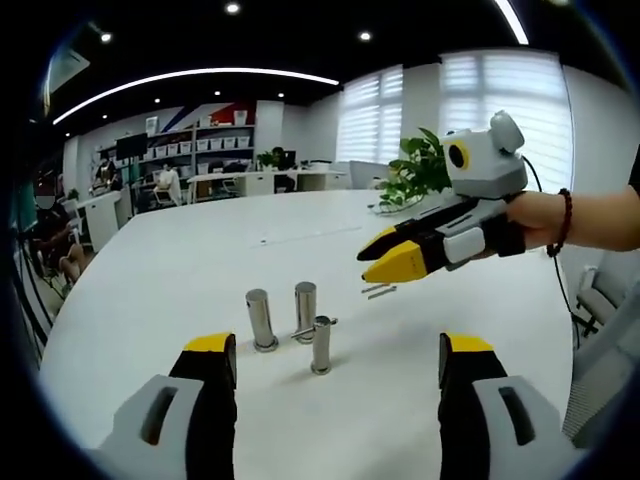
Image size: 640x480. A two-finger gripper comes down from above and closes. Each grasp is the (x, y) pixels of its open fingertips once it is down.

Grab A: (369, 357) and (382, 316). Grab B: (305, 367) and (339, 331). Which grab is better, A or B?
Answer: B

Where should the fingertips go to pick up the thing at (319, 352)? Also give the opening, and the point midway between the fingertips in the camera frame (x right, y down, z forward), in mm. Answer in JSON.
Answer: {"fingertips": [[299, 346], [342, 347]], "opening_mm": 35, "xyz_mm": [-10, 87, 160]}

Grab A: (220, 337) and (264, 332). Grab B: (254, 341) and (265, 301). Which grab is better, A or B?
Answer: B

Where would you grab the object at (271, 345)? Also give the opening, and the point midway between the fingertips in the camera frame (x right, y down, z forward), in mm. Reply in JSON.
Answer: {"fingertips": [[239, 323], [282, 317]], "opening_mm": 42, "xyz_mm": [-68, 73, 182]}

